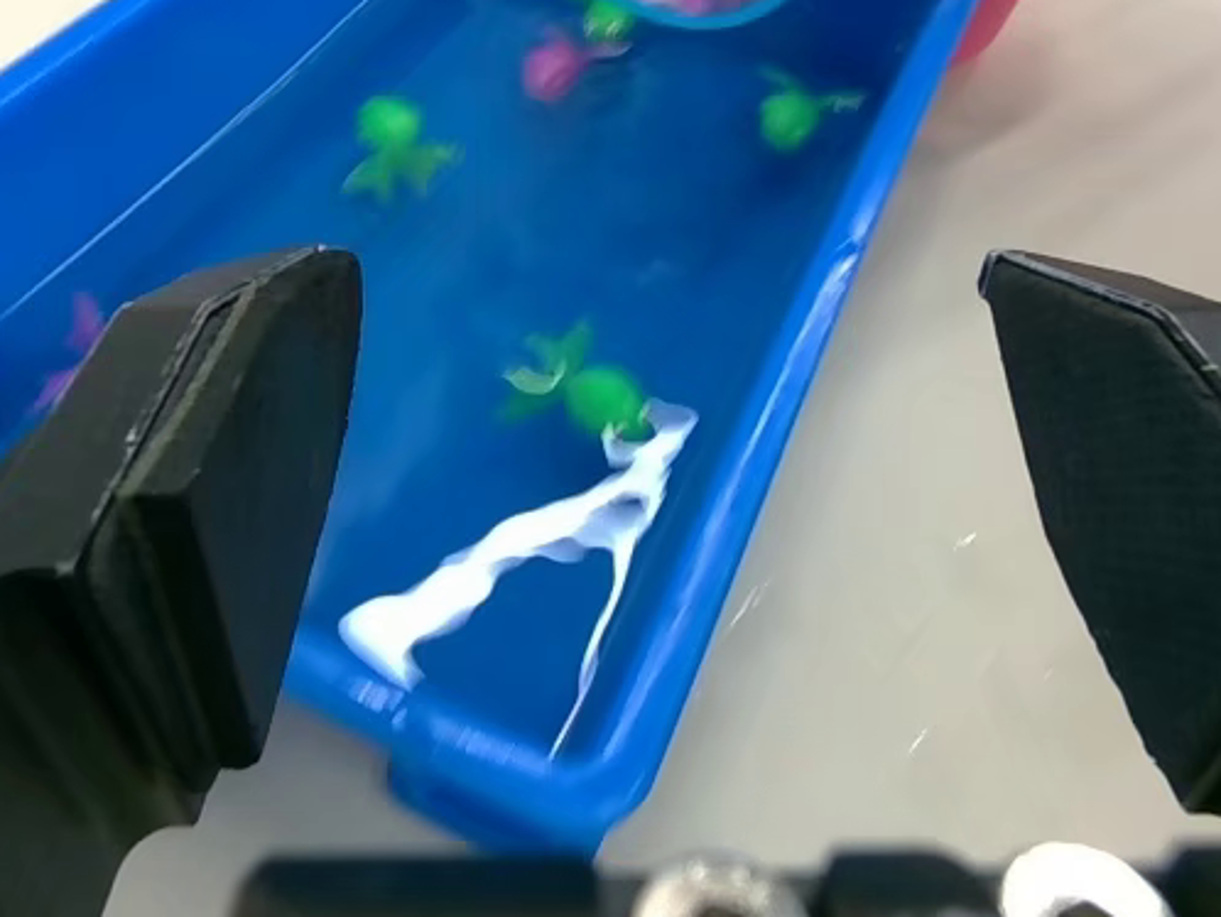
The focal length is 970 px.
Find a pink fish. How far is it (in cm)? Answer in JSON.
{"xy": [555, 62], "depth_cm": 32.6}
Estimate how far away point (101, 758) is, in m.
0.061
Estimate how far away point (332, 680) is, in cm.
15.6
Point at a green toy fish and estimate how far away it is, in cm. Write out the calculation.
Pixel: (386, 123)
Edges: (361, 143), (452, 162)
Span in pixels = sqrt((452 - 361)^2 + (162 - 143)^2) = 93 px
Actual span ≈ 2.8 cm
Depth = focal length * actual span / span in pixels = 970 * 2.8 / 93 = 29.2 cm
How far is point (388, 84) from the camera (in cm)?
31.4
